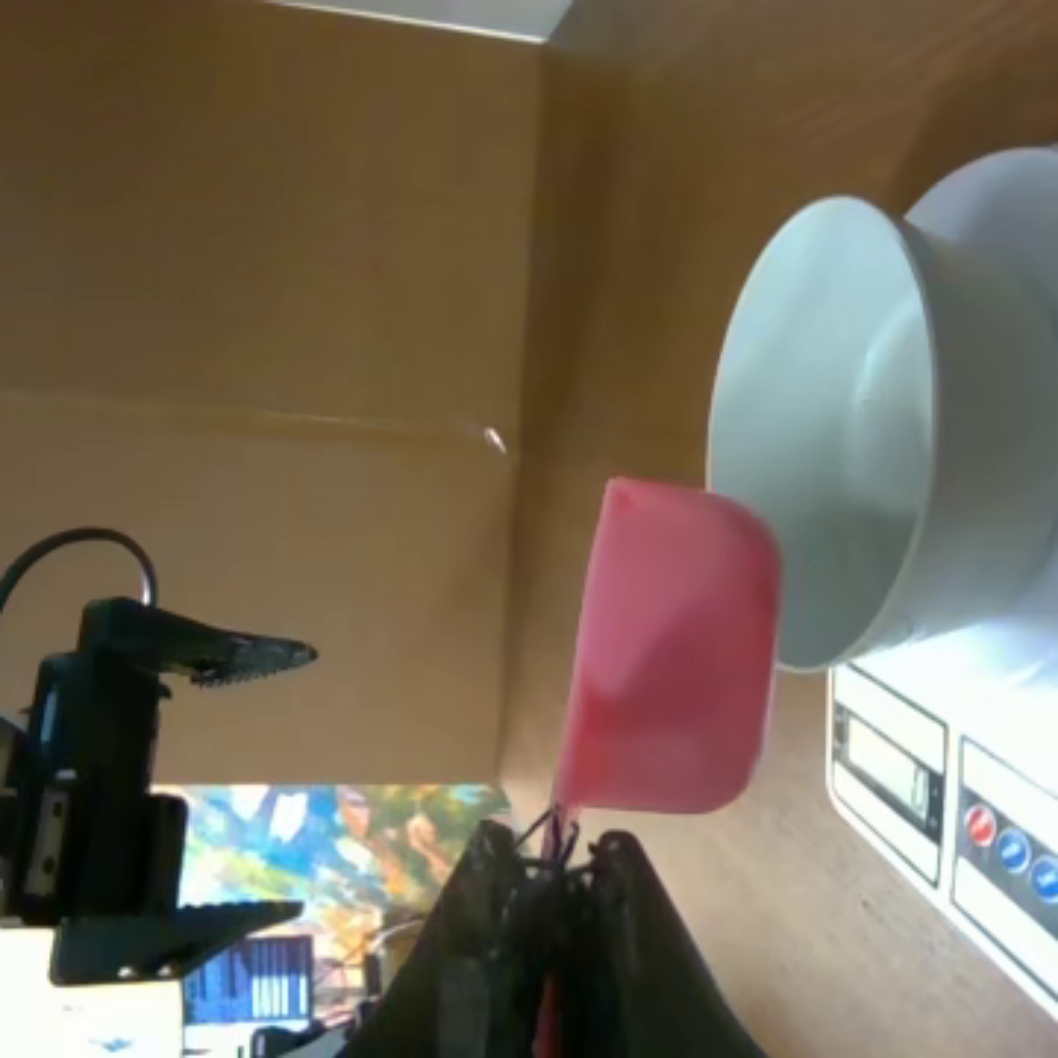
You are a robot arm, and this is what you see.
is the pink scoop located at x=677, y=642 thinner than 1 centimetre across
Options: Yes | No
No
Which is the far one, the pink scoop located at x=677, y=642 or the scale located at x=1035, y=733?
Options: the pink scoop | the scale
the scale
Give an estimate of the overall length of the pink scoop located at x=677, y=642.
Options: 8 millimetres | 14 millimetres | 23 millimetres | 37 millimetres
37 millimetres
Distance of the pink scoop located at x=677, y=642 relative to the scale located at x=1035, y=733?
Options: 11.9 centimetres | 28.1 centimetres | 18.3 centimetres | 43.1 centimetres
18.3 centimetres
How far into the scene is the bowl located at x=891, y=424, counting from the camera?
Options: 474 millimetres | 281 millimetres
281 millimetres
